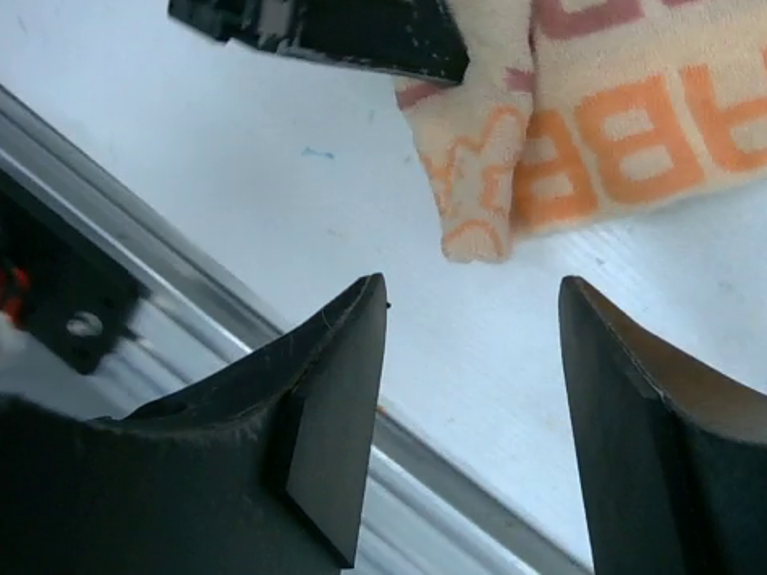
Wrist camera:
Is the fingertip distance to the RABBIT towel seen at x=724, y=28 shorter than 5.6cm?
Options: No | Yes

No

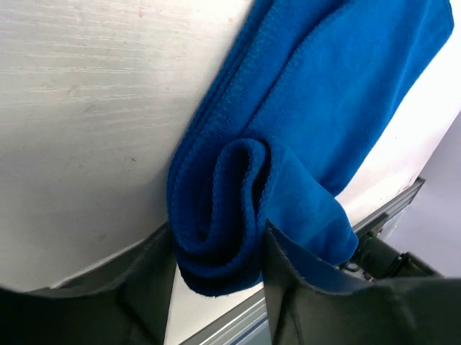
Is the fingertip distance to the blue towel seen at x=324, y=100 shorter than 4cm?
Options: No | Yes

No

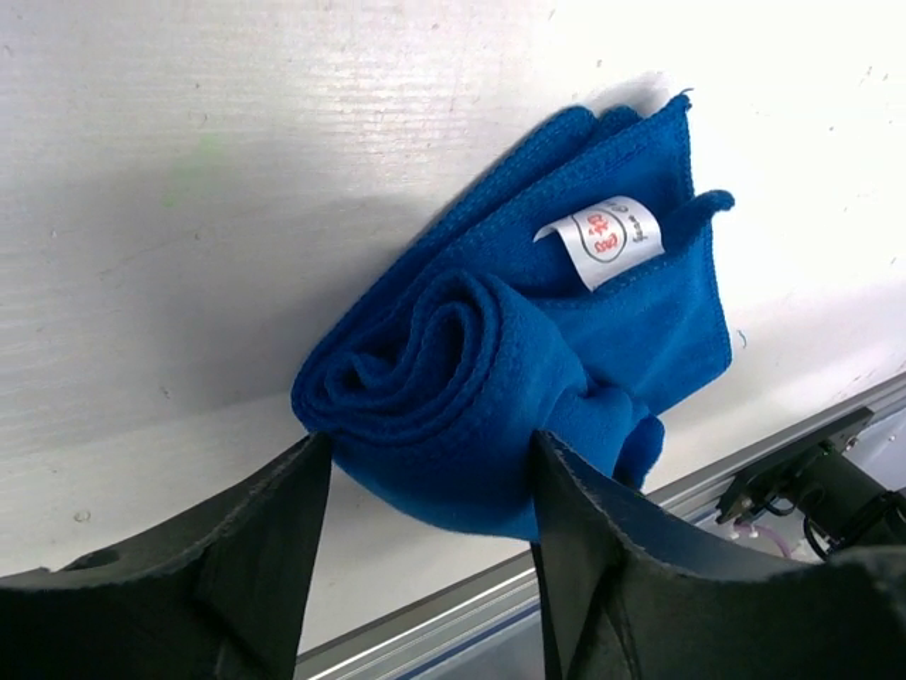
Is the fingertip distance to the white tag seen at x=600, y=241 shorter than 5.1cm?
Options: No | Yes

No

